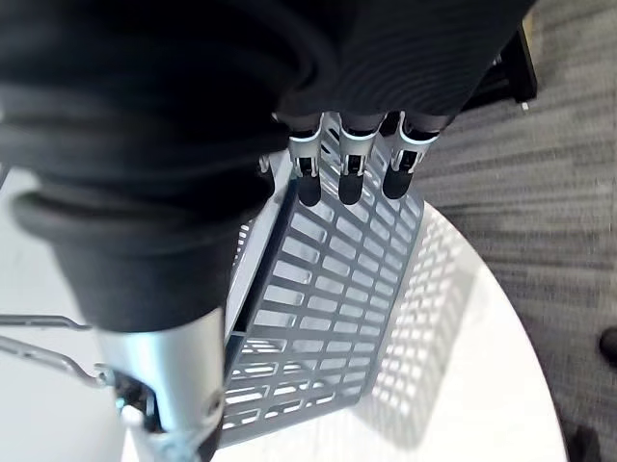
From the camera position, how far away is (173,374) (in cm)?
7.6

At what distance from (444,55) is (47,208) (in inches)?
3.44

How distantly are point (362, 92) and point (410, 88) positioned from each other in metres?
0.012

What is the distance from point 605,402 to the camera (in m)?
0.599

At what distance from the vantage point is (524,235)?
2.576ft

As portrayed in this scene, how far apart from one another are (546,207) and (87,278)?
3.302ft

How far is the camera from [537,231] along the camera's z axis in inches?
30.33

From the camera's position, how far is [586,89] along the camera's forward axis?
0.796m

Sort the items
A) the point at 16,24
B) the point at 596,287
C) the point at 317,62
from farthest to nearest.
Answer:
the point at 596,287
the point at 317,62
the point at 16,24

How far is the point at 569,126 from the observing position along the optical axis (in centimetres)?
79.6

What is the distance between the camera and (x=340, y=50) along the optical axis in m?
0.061

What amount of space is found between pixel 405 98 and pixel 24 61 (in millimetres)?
77

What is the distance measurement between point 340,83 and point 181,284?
0.058m

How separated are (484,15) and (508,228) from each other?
3.062 feet

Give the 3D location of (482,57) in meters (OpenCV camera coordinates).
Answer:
(0.045, -0.046, 0.071)

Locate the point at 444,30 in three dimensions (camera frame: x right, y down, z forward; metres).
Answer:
(0.030, -0.045, 0.061)

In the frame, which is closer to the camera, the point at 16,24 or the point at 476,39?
the point at 16,24

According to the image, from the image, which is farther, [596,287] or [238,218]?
[596,287]

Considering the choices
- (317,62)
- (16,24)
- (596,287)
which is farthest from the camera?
(596,287)

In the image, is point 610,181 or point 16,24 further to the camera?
point 610,181

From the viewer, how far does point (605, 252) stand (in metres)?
0.671

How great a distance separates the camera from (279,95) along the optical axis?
0.204 ft

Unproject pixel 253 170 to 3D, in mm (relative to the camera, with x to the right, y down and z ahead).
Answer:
(-11, -16, 64)
